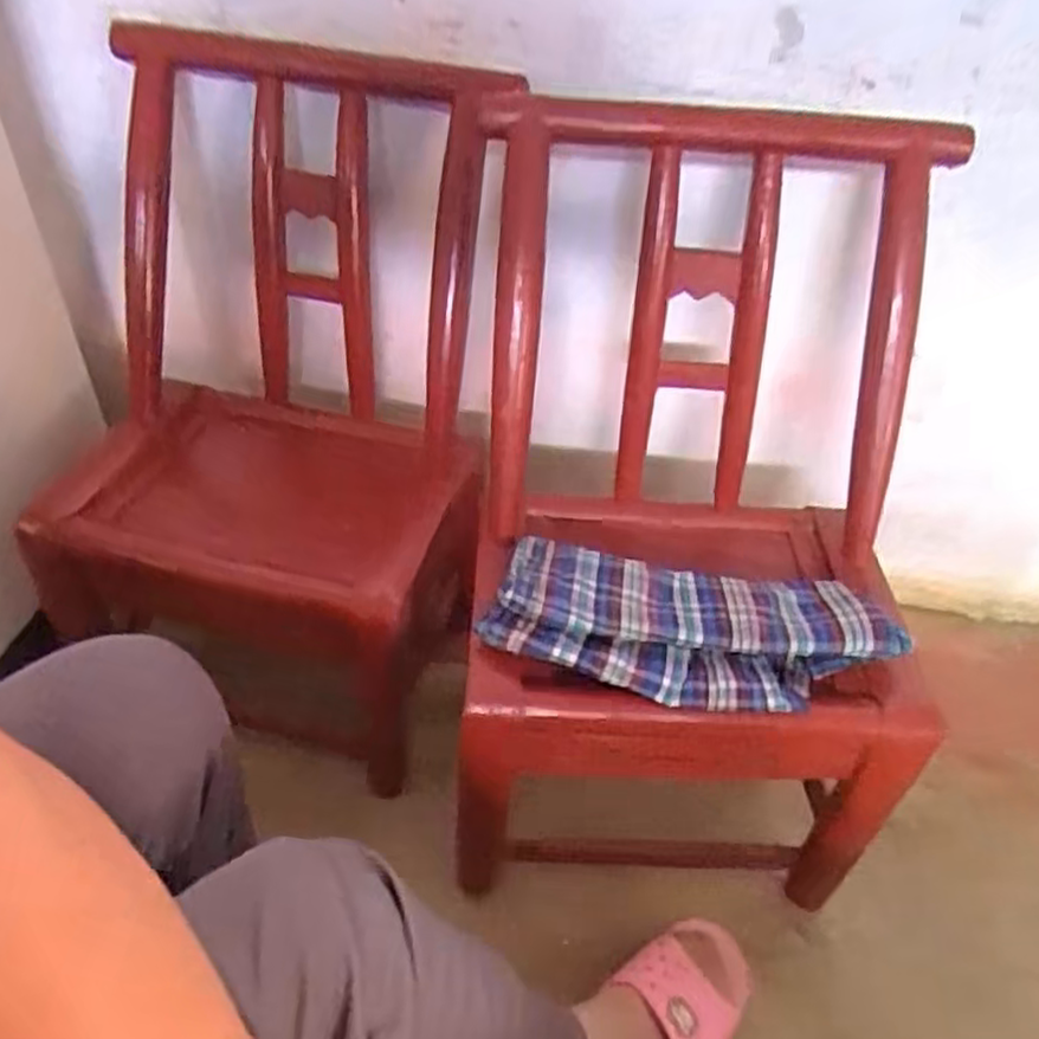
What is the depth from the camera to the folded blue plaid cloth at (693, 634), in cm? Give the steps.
Edges: (496, 590), (906, 654)
True size across the view ≈ 32.5 cm
Apparent size = sqrt((906 - 496)^2 + (654 - 590)^2) = 415 px
Focal length ≈ 830 px
Distance from the camera = focal length * true size / apparent size = 830 * 32.5 / 415 = 65.0 cm
